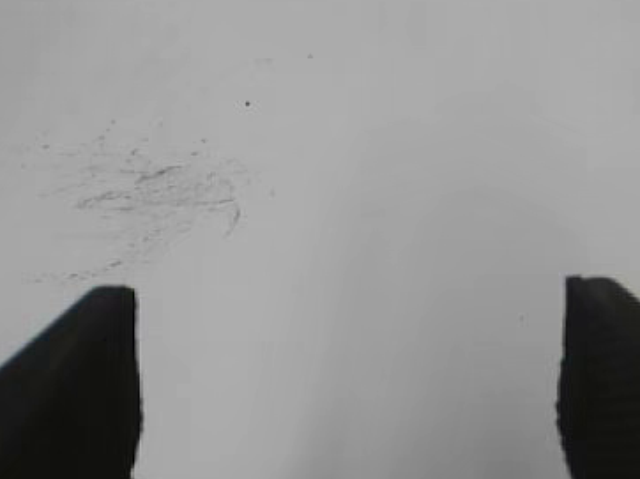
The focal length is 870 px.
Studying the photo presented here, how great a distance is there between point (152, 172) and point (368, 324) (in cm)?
12.7

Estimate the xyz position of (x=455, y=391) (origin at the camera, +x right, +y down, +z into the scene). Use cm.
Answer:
(5.6, 6.2, 36.1)

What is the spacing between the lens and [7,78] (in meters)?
0.441

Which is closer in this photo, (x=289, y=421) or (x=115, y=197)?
(x=289, y=421)

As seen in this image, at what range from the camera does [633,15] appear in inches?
18.56

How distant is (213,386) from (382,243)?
9.8 cm

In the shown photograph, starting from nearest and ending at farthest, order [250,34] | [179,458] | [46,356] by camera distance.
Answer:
[46,356], [179,458], [250,34]

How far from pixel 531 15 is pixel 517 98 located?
0.204 ft

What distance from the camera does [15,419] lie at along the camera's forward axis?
0.087m

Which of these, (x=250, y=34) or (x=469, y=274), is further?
(x=250, y=34)

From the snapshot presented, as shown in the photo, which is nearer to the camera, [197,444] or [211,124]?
[197,444]

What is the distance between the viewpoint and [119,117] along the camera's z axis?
0.430m

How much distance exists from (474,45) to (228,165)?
0.494 feet

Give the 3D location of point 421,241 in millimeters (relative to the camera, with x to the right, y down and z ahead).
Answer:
(47, 1, 397)

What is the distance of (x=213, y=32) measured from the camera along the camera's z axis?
46.0 centimetres

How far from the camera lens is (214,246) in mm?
394

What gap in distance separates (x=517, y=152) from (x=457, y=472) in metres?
0.160

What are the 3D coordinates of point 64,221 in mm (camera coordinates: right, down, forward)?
(-115, -8, 399)

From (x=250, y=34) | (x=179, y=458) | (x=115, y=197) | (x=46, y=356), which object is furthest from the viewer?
(x=250, y=34)

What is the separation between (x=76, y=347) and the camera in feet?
0.327

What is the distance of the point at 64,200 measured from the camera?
405 millimetres

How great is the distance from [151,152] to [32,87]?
74 mm

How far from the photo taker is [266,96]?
17.27 inches
